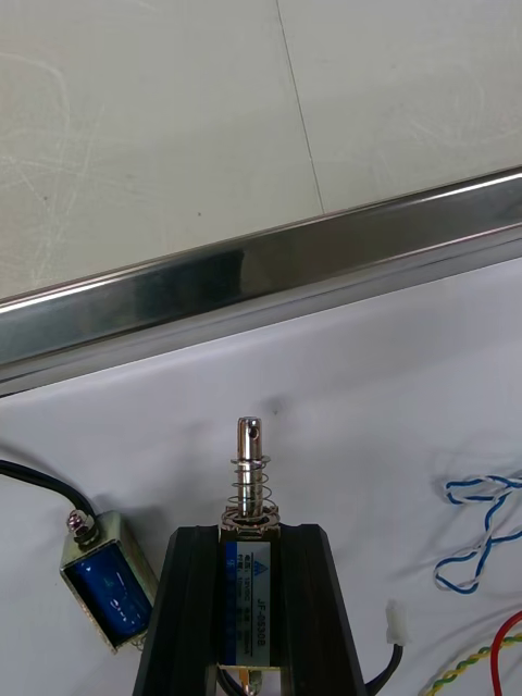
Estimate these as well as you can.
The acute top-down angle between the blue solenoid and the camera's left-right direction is 63°.
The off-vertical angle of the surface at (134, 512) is 90°.
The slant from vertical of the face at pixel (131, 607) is 86°.
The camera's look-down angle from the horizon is 76°.
